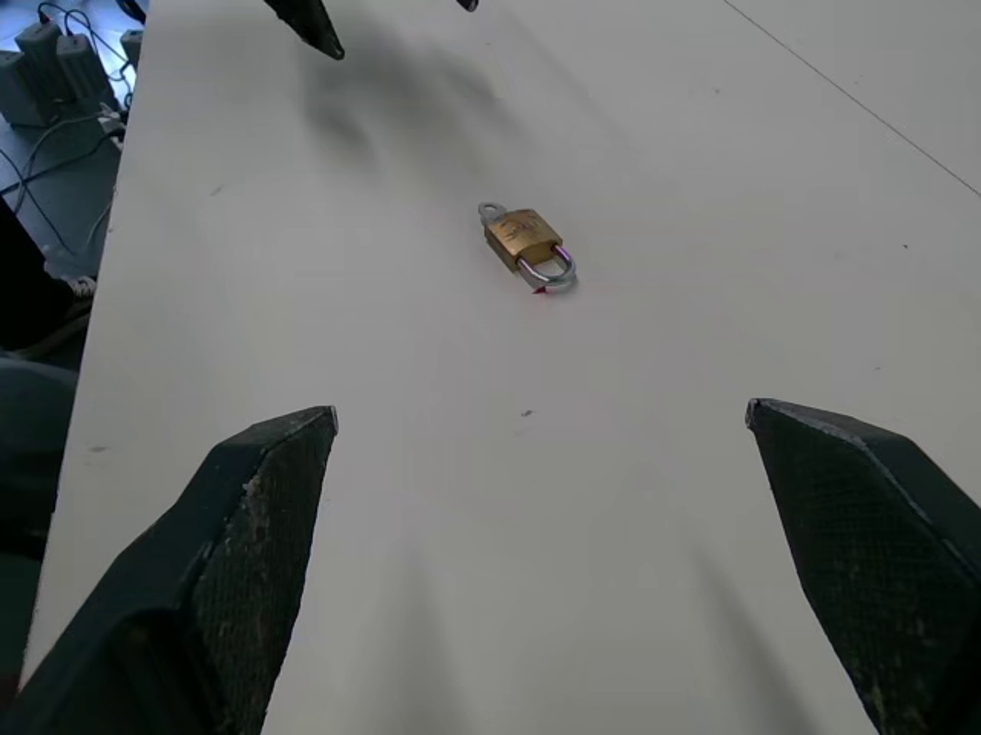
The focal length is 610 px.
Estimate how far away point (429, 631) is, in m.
0.156
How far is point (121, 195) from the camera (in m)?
0.264
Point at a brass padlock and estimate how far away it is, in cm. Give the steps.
Pixel: (523, 238)
Edges: (505, 264), (547, 223)
Size in pixels = √((547 - 505)² + (264 - 223)²) = 59 px
Actual size ≈ 2.4 cm
Distance from the camera = focal length × actual size / size in pixels = 610 × 2.4 / 59 = 24.8 cm
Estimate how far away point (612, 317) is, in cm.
22.6
